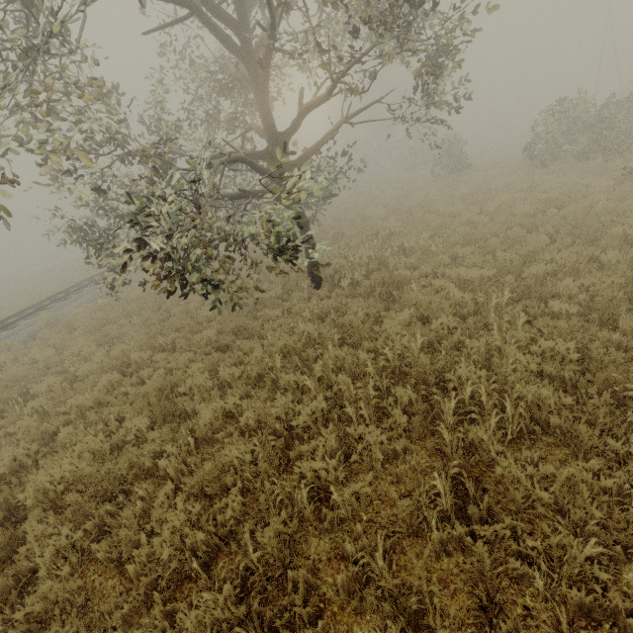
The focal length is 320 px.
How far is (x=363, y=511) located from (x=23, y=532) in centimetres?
490

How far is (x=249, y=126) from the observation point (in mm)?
10141

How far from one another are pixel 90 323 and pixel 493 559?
47.3 ft

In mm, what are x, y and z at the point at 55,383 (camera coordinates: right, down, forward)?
(-7115, 1823, 8641)

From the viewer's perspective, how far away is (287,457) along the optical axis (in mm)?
4711

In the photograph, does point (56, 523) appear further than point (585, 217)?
No

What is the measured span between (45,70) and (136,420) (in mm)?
5245

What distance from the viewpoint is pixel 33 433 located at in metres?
6.34

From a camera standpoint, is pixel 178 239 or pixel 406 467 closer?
pixel 406 467

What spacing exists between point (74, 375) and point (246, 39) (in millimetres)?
10117

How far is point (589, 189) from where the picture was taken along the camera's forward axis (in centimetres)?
1162

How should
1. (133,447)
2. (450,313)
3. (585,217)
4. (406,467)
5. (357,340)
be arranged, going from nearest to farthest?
(406,467) < (133,447) < (357,340) < (450,313) < (585,217)

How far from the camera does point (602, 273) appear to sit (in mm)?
6227

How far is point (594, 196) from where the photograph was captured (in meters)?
10.8

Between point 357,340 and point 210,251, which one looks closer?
point 210,251

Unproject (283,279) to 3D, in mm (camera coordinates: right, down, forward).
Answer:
(-1143, -1280, 10922)

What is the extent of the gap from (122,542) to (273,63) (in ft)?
41.5

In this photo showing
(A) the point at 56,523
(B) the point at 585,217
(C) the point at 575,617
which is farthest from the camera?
(B) the point at 585,217

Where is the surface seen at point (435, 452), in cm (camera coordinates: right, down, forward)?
(159, 182, 423)

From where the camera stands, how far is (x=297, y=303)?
939cm

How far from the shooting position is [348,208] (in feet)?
74.3
